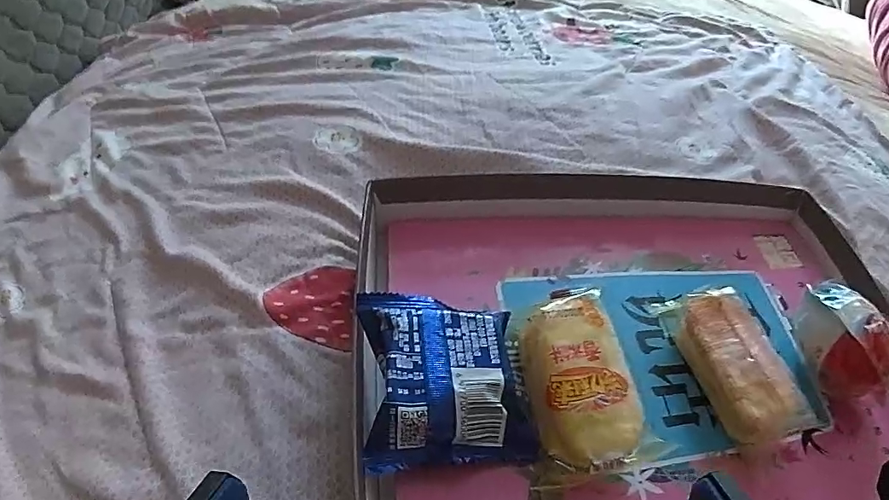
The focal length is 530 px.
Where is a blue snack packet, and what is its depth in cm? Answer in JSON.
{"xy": [450, 404], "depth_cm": 20.0}
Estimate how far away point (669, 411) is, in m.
0.233
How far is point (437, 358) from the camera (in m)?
0.208
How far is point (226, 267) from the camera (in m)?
0.275
